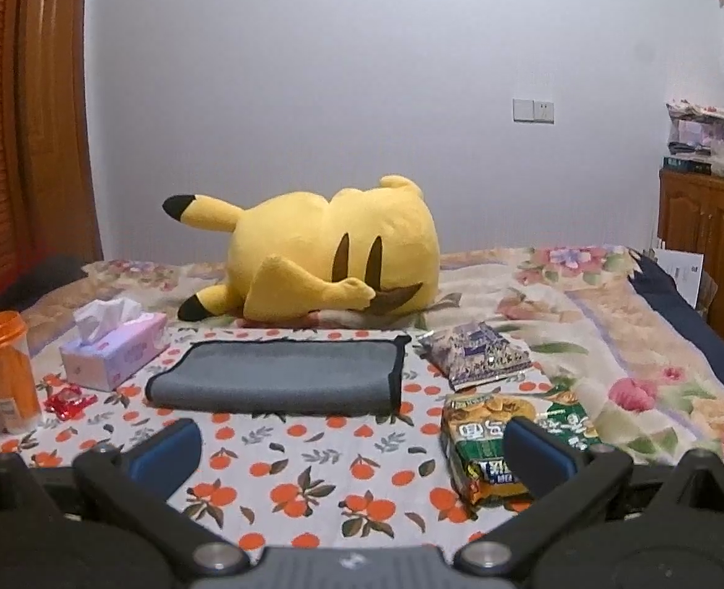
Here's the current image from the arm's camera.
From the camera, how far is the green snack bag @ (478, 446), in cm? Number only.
35.5
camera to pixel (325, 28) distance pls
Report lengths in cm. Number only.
160.9
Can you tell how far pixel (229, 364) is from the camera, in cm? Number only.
57.7
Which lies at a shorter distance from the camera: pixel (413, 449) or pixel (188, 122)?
pixel (413, 449)
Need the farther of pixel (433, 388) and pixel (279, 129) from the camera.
pixel (279, 129)
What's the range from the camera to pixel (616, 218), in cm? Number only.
170.0
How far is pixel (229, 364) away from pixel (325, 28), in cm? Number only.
154.8
